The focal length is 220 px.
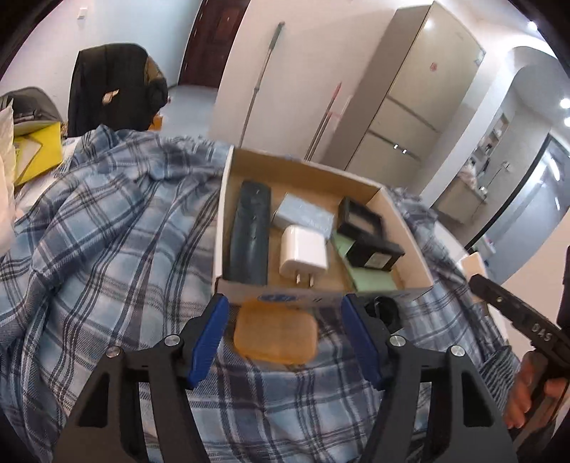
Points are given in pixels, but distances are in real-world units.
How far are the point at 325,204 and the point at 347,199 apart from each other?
33 mm

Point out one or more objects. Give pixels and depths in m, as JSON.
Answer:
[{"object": "plaid cloth", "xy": [107, 249], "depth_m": 0.149}]

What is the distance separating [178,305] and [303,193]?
0.219 meters

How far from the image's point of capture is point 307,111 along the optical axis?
4.674ft

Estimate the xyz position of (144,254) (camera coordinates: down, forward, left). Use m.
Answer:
(0.012, 0.164, 0.123)

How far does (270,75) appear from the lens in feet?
3.947

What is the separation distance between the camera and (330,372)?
15.2 cm

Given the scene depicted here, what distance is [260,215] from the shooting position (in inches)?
8.85

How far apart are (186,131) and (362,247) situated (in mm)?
2223

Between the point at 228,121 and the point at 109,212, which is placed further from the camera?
the point at 228,121

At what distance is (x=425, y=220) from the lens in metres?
0.388

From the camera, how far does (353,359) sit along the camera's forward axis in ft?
0.547

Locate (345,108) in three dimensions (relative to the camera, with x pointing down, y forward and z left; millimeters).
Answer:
(-1009, 1410, -460)

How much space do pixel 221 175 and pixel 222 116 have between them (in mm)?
1461

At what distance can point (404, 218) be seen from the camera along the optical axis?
33.1 centimetres

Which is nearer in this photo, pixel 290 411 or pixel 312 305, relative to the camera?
pixel 290 411

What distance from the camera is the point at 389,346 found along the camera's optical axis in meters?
0.066

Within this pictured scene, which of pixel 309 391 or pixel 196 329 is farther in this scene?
pixel 309 391
